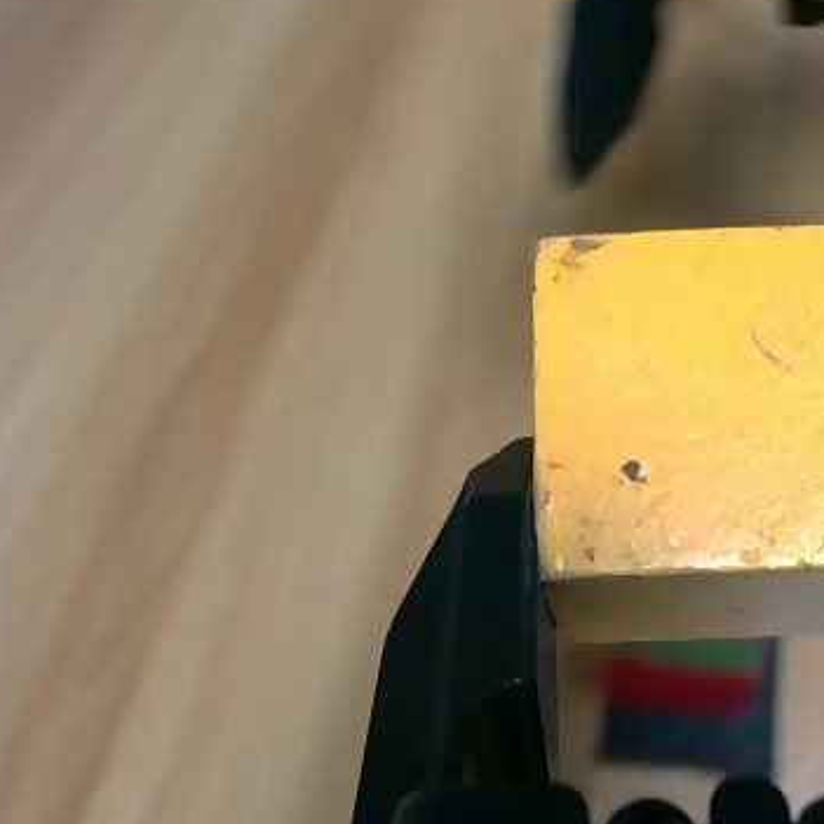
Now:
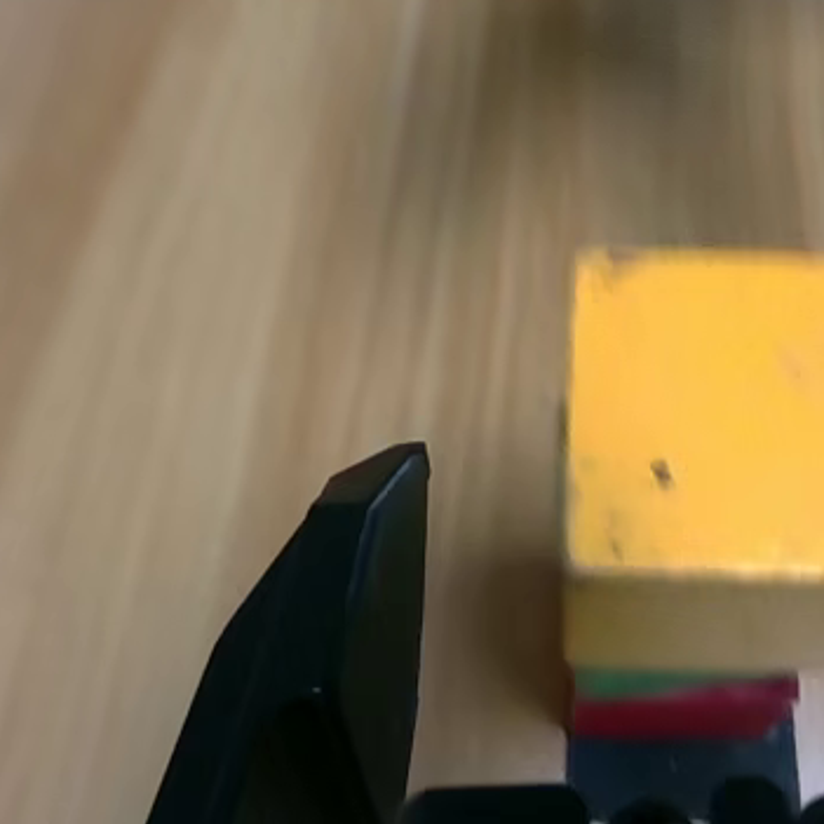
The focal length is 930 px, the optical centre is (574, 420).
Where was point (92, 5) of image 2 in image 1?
[267, 158]
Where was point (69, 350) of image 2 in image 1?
[237, 417]
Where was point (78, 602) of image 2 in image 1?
[234, 599]
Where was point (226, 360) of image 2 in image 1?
[348, 426]
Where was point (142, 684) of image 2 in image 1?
[274, 660]
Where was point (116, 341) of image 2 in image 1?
[270, 411]
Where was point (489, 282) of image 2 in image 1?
hidden
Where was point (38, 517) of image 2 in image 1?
[210, 538]
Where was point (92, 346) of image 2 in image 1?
[254, 414]
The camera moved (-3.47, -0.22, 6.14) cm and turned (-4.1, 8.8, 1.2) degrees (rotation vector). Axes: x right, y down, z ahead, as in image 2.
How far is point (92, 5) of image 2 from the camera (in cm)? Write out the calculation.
In image 1: (267, 158)
Lens distortion: small
Corrected for the turn = (267, 158) rotated by (4.1, -8.8, -1.2) degrees = (82, 73)
Parallax in y = 73 − 5 = 68 px
Pixels from centre = 73 − 420 = -347 px
Depth = (focal length × move down − pixels from centre × move ahead) / parallax = (930 × (-0.22) − (-347) × 6.14) / 68 = (-204.6 − (-2130.58)) / 68 = 1925.98 / 68 = 28.3 cm
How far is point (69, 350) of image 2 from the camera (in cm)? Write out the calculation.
In image 1: (237, 417)
Lens distortion: small
Corrected for the turn = (237, 417) rotated by (4.1, -8.8, -1.2) degrees = (63, 357)
Parallax in y = 357 − 350 = 7 px, too small to triangulate
Depth ≈ 22.5 cm
